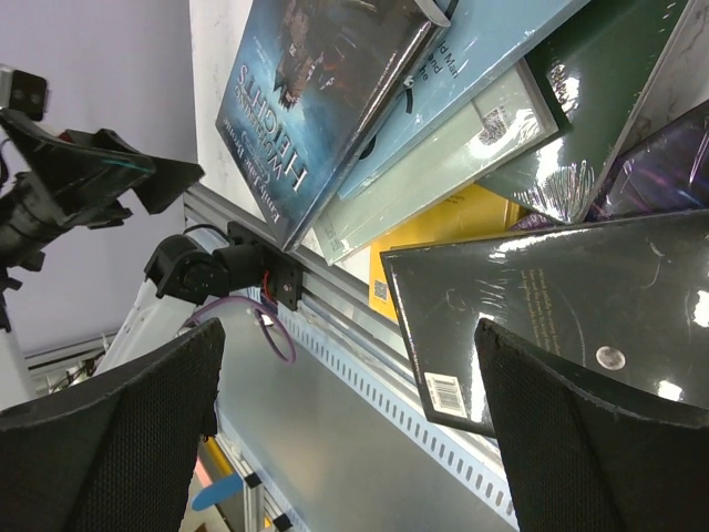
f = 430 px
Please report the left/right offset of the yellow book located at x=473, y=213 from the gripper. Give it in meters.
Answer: Right by 0.093 meters.
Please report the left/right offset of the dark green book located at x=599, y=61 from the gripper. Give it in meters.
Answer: Right by 0.127 meters.
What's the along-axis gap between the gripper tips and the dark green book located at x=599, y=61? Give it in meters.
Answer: About 0.135 meters.
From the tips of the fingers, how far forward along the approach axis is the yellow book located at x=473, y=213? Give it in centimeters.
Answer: About 15.7 centimeters.
